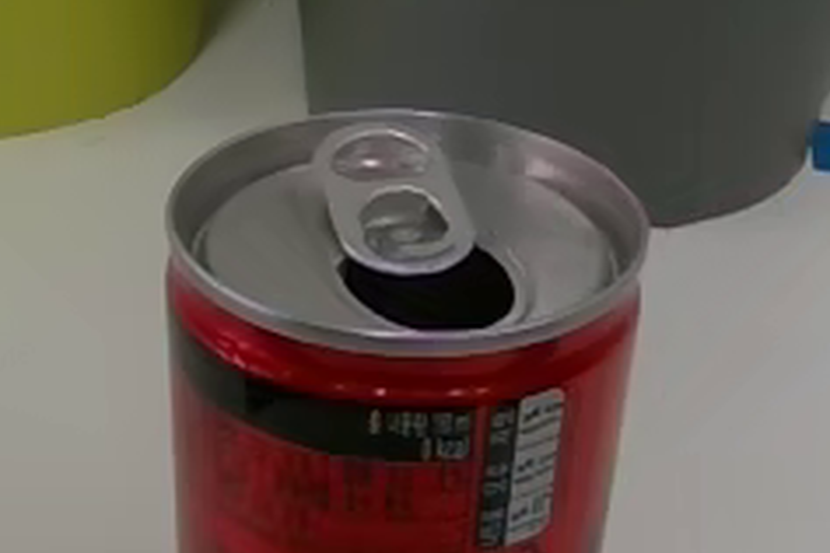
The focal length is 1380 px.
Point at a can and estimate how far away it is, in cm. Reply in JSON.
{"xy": [400, 414], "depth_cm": 13.1}
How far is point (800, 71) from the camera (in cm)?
37.1
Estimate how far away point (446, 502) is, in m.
0.136
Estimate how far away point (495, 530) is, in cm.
14.0
